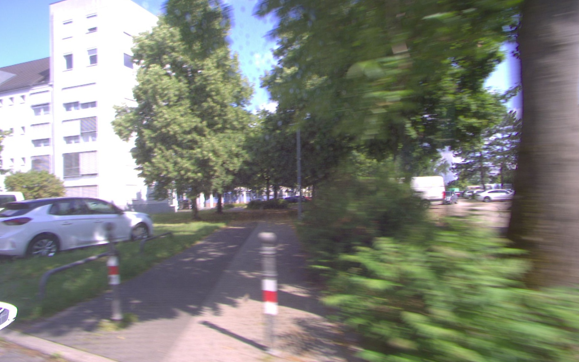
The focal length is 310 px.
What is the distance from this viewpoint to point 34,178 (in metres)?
25.3

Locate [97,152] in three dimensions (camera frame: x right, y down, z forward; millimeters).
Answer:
(-17900, -2586, 29393)

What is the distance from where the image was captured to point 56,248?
23.2ft

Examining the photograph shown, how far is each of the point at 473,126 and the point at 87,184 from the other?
31835 millimetres

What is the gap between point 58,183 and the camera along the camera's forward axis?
26.8 m

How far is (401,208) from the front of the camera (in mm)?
4641

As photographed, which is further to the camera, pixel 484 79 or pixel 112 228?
pixel 112 228

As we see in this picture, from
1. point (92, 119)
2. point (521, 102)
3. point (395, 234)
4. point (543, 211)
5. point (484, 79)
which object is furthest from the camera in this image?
point (92, 119)

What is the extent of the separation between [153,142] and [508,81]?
52.5 feet

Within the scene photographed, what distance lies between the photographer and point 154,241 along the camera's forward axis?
26.5 ft

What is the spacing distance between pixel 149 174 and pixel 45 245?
30.8ft

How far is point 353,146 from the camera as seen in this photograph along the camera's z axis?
27.2 feet

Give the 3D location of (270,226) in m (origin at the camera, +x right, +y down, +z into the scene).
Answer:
(-0.76, 1.80, 12.86)

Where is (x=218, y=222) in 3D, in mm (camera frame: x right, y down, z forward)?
(-3463, 1956, 15311)

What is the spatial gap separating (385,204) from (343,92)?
2.82 m

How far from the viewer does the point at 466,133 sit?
16967mm

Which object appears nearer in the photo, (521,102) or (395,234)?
(521,102)

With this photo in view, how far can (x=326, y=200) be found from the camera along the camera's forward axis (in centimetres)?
524

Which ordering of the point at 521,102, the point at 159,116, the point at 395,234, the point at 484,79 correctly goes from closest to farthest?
the point at 521,102 < the point at 484,79 < the point at 395,234 < the point at 159,116

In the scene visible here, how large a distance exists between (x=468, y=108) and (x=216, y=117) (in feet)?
49.5

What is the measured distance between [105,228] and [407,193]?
814 centimetres

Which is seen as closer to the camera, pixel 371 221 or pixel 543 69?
pixel 543 69

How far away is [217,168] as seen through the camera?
17.1m
